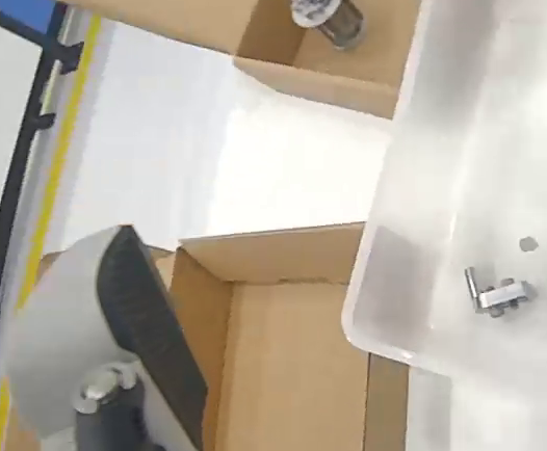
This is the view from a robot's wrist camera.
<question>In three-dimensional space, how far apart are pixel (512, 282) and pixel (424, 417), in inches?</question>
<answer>5</answer>
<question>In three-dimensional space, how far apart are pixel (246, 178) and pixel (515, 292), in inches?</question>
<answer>12</answer>
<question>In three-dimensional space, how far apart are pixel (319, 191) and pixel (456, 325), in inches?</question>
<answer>7</answer>
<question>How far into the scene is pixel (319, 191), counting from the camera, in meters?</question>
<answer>0.46</answer>
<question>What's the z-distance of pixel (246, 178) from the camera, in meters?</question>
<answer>0.52</answer>
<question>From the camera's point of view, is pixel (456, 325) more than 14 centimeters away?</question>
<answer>yes</answer>
